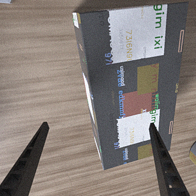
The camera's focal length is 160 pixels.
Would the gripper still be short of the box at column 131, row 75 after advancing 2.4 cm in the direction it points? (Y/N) Y
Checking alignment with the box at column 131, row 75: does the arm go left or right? Easy: right.
